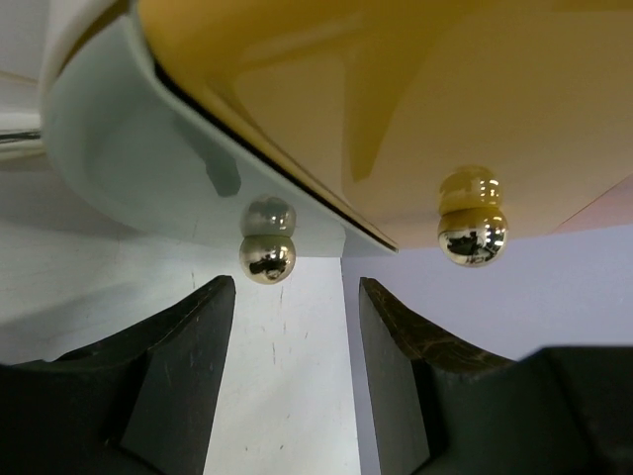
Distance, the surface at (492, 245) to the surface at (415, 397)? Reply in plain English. 0.077 m
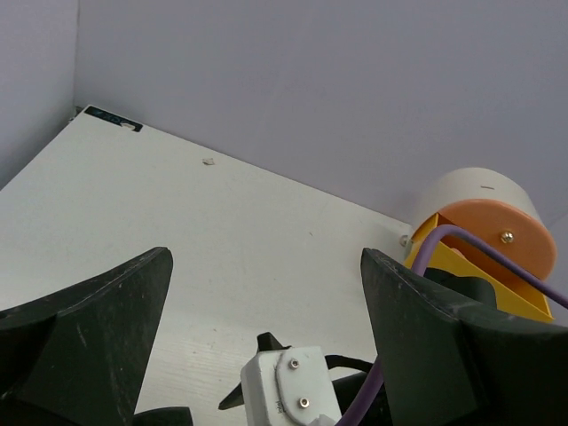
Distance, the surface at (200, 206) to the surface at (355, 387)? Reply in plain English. 0.464 m
